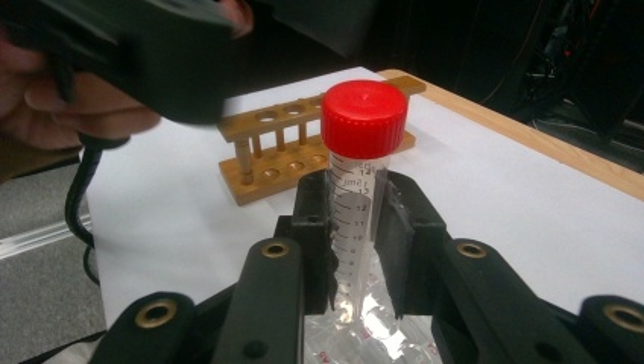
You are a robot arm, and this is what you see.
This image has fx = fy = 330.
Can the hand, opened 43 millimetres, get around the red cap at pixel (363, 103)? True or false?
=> true
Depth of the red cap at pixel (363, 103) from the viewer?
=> 0.068 metres
